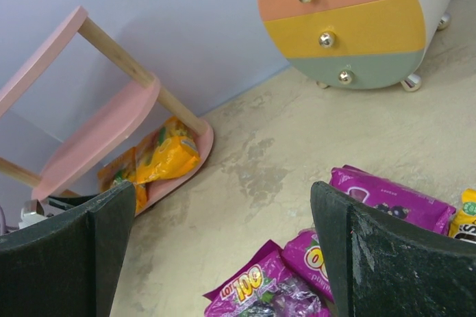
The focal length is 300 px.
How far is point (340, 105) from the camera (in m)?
0.51
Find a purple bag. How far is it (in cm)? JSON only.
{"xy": [390, 197], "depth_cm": 30.3}
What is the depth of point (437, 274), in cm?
6.1
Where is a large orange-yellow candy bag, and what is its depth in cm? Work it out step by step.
Position in the image: (166, 153)
Edge pixels: (136, 178), (191, 135)
Apparent size = sqrt((191 - 136)^2 + (178 - 135)^2) = 70 px
Real size ≈ 14.8 cm
Depth = focal length * real size / apparent size = 300 * 14.8 / 70 = 63.4 cm
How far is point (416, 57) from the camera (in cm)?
36.9
